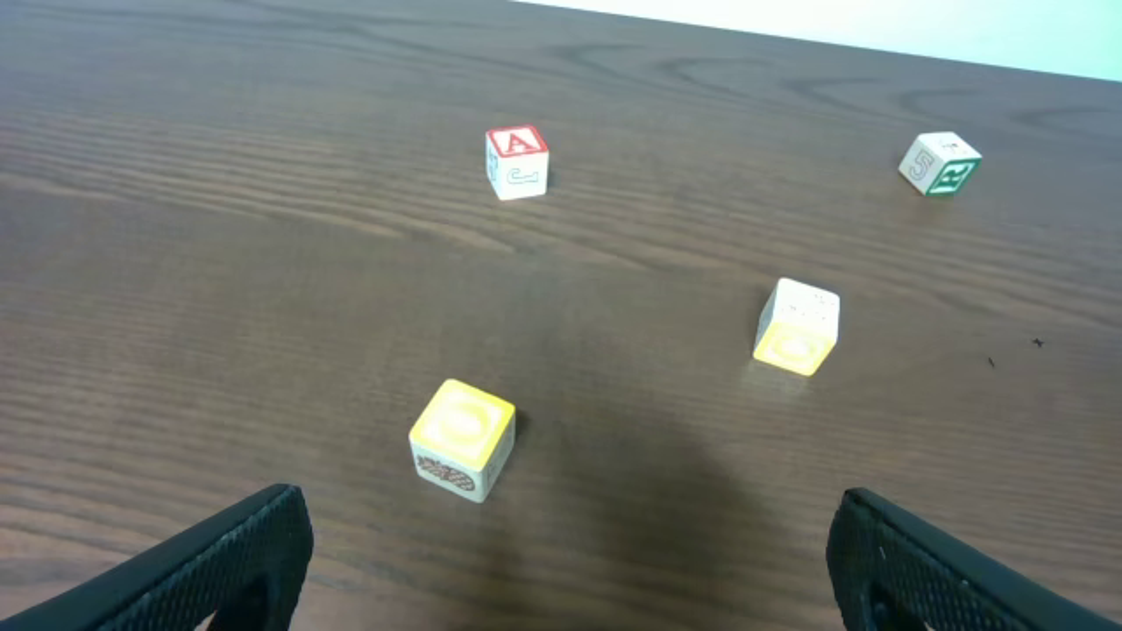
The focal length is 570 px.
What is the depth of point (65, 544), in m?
0.198
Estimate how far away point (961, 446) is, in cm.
25.8
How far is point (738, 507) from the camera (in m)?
0.229
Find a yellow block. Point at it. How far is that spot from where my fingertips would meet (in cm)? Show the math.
Where the fingertips would meet: pixel (559, 518), depth ≈ 9.5 cm
Yellow block: pixel (465, 419), depth ≈ 20.9 cm
Ahead = object depth - fingertip depth = 20.9 - 9.5 = 11.4 cm
Right of the fingertips ≈ -3.6 cm
Down from the fingertips ≈ 0.4 cm
Distance = √(ahead² + right² + down²) = √(11.4² + (-3.6)² + 0.4²) = 12.0 cm
